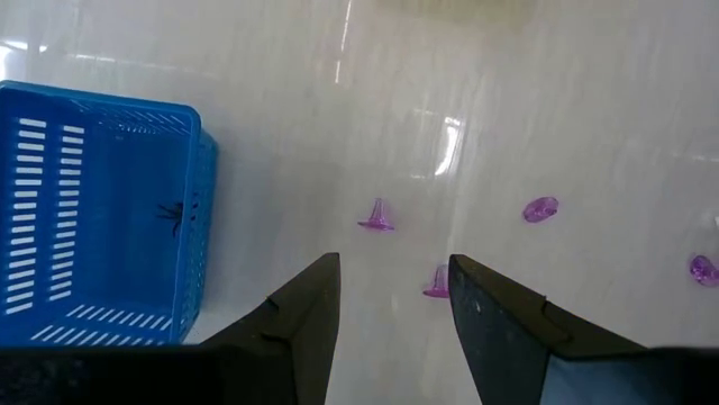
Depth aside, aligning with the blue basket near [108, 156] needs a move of 0.186 m to the left and 0.002 m up.
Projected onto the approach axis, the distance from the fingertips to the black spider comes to 0.137 m.
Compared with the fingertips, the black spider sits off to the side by 0.143 m to the left.
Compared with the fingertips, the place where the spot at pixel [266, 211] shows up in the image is higher.
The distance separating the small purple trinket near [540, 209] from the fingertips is 0.180 m.
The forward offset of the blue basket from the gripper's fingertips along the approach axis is 0.148 m.
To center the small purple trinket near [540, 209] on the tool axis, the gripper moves 0.112 m to the right and 0.032 m down.
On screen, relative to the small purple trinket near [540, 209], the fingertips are lower.
